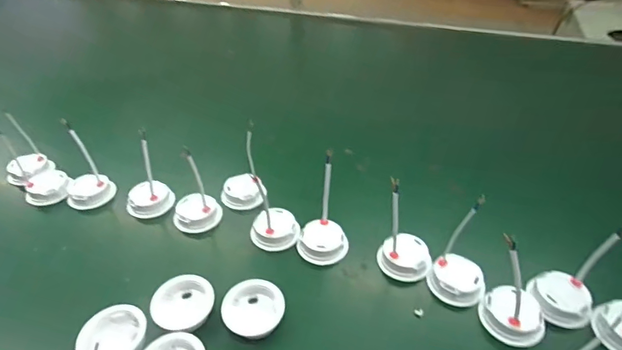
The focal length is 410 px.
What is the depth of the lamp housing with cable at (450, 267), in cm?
49.5
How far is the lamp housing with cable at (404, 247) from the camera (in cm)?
52.6
